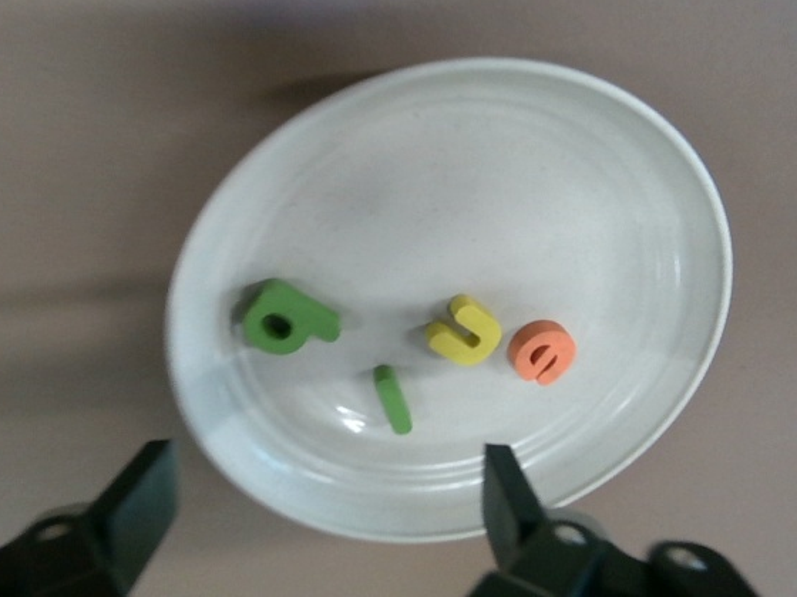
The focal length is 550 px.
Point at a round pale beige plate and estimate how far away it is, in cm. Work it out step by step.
Position in the image: (624, 169)
Edge pixels: (176, 394), (722, 203)
Apparent span = √((722 - 176)² + (394 - 203)²) = 578 px
Actual span ≈ 19.3 cm
Distance from the camera = focal length × actual span / apparent span = 550 × 19.3 / 578 = 18.4 cm
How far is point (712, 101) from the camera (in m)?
0.190
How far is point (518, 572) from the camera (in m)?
0.094
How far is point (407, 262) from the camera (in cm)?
20.1
